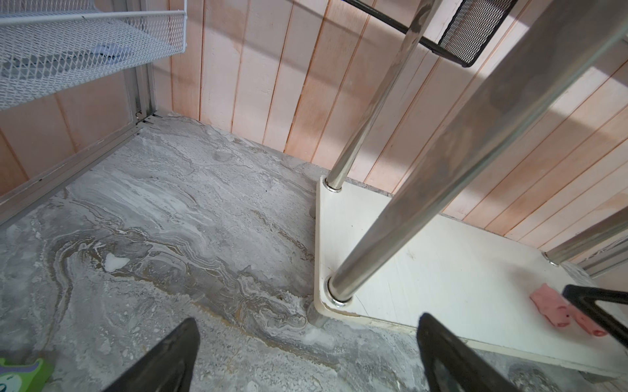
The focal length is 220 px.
pixel (542,101) camera range: 90 mm
measured depth of pixel (237,292): 246 mm
measured distance pixel (237,292) to pixel (542,101): 270 mm
pixel (564,34) depth (from camera): 83 mm
depth diff pixel (215,176) - pixel (103,38): 133 mm
